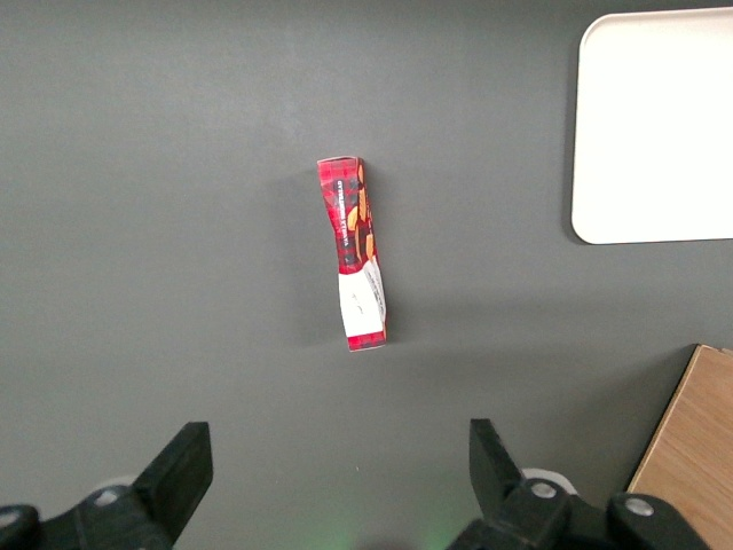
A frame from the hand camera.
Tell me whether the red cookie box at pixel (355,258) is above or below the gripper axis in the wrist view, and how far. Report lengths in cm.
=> 2.3 up
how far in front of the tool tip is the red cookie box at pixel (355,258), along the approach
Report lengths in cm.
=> 32.6
